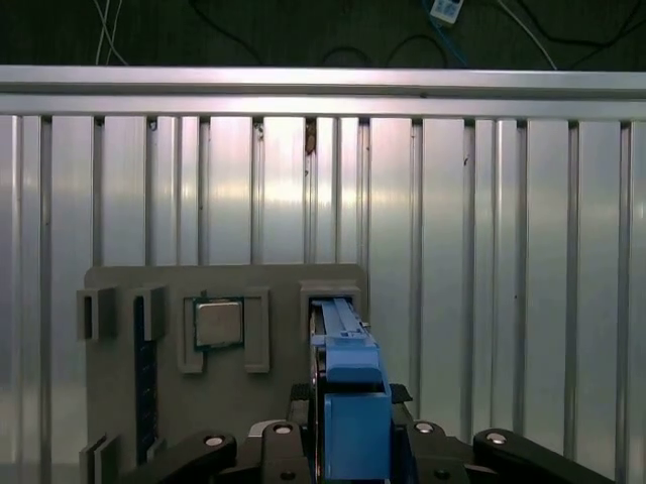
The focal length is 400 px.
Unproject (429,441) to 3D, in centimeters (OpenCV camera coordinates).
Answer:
(3.0, 5.3, 10.8)

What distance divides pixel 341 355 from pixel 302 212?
18.3 centimetres

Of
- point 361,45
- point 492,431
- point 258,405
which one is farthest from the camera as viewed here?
point 361,45

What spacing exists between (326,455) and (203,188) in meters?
0.23

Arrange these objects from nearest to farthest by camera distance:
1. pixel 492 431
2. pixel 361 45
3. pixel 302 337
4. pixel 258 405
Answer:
pixel 492 431 → pixel 302 337 → pixel 258 405 → pixel 361 45

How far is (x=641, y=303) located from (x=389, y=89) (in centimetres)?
25.4

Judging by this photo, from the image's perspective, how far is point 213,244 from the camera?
0.990 feet

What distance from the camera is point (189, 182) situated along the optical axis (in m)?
0.30

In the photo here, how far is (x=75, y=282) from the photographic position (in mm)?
301

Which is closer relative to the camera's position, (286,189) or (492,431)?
(492,431)

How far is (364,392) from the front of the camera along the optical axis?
0.417ft

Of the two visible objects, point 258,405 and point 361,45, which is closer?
point 258,405

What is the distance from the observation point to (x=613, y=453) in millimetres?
304

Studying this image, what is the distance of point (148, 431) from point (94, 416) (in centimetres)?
4.8

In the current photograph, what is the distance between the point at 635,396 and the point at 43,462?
45.6 centimetres

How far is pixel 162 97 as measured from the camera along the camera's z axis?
0.988 ft

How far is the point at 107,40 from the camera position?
114.5 centimetres

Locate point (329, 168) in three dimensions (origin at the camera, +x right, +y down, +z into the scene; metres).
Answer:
(0.007, -0.059, 0.303)

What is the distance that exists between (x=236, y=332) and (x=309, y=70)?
20.2 cm

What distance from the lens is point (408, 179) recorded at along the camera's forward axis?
0.30m

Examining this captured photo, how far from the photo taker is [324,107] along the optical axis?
0.30 meters

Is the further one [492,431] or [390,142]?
[390,142]

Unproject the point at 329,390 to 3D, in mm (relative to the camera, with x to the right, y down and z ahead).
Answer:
(3, 46, 128)
